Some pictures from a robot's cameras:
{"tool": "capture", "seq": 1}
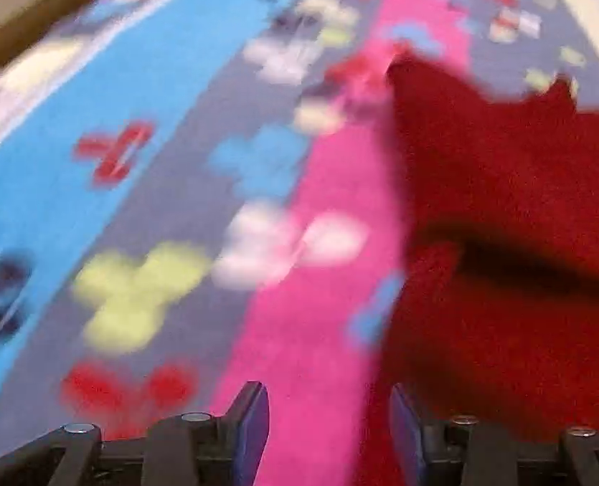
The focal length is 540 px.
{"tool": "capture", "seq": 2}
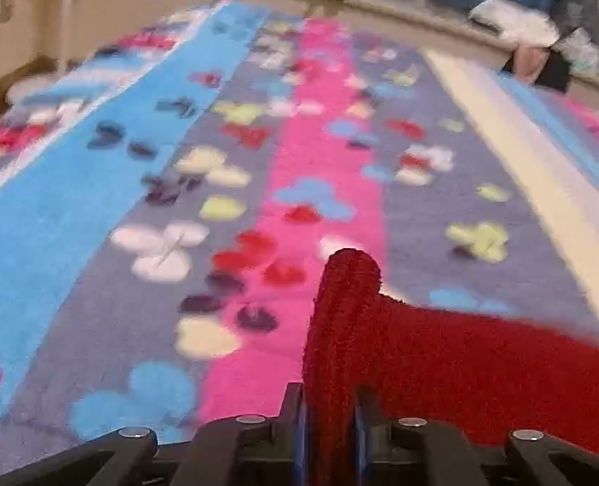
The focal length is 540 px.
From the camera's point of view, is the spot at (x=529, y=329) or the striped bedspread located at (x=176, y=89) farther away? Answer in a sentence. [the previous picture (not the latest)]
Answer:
Of the striped bedspread located at (x=176, y=89) and the spot at (x=529, y=329), the one with the larger depth is the striped bedspread located at (x=176, y=89).
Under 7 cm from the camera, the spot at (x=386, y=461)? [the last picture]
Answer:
no
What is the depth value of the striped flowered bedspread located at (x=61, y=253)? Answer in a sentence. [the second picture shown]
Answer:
The striped flowered bedspread located at (x=61, y=253) sits 34.3 cm from the camera.
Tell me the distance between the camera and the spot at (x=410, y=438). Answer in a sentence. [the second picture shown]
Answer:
The distance from the camera to the spot at (x=410, y=438) comes out to 9.8 cm.
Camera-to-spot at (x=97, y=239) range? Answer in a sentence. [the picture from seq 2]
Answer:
The spot at (x=97, y=239) lies at roughly 36.6 cm from the camera.
